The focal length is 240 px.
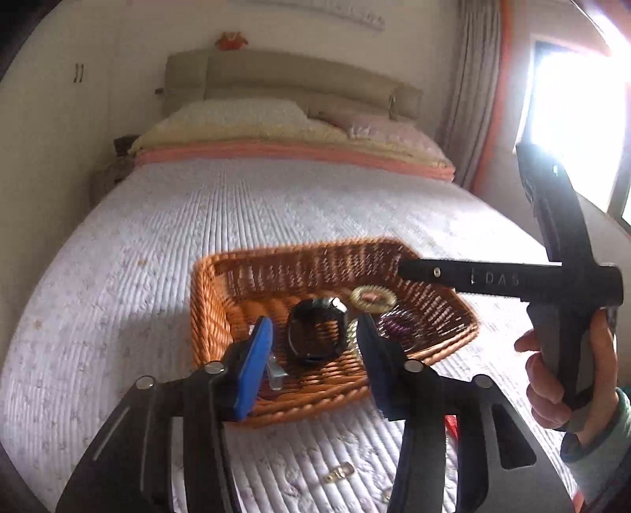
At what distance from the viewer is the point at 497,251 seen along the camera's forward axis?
56.9 centimetres

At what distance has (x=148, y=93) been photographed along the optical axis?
41.55 inches

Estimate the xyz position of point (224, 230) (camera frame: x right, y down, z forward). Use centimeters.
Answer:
(-16.4, -5.4, 41.5)

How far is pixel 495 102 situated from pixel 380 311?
212.1 centimetres

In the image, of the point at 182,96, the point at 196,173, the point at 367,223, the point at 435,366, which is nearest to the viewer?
the point at 435,366

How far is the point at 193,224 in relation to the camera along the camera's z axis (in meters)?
0.417

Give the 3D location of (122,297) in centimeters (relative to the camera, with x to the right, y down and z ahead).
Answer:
(-25.4, 4.8, 24.4)

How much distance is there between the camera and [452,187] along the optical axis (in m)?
1.197

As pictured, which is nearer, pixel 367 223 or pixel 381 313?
pixel 381 313

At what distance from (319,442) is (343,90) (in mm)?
1759

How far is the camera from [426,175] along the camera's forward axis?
48.21 inches

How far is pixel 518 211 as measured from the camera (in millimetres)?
1280

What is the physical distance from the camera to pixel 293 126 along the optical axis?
0.938 meters

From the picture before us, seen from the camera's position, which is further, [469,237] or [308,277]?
[469,237]

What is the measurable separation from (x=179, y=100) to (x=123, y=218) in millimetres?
1193

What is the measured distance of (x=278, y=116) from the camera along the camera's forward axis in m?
0.940

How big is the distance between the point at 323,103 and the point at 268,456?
168.8 cm

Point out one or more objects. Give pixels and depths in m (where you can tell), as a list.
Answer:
- black watch [315,331]: 0.228 m
- gold clasp [338,470]
